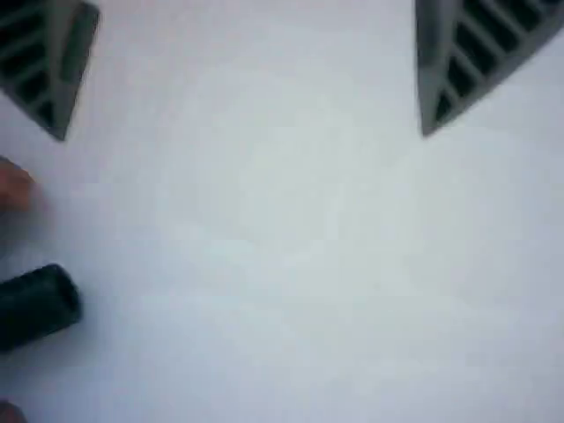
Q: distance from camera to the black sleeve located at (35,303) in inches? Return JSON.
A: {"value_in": 8}
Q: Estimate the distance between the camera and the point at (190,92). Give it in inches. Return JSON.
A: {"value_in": 9}
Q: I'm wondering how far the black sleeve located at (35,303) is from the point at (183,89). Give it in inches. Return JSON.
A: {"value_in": 6}
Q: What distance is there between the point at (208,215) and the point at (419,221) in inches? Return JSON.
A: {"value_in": 5}
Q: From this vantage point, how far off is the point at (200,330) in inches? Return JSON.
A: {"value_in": 10}
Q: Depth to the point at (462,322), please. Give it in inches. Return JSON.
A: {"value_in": 10}
